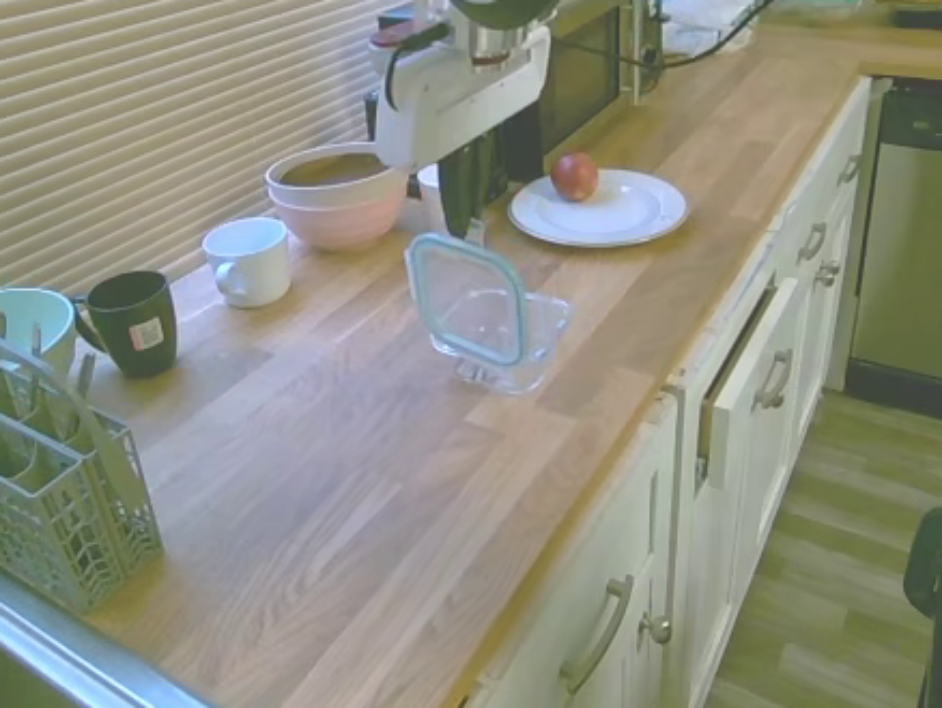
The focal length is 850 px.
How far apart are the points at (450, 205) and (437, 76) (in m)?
0.150
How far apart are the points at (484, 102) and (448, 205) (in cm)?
10.1
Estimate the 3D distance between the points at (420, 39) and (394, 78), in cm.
3.5
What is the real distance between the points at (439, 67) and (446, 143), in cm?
6.3
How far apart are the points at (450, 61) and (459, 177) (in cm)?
11.6
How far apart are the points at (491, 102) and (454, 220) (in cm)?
11.1
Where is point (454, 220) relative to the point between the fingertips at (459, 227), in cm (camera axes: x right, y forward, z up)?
-0.3, -1.2, 0.6
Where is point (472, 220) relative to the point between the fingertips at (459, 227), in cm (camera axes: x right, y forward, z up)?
1.1, -0.9, 0.6
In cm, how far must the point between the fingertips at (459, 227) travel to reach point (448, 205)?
2.8
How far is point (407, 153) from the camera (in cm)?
60.7
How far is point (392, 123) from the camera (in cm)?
60.3
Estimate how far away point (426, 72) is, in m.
0.593
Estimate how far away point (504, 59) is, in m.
0.650
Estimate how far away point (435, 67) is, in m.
0.599
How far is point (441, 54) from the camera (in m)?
0.617
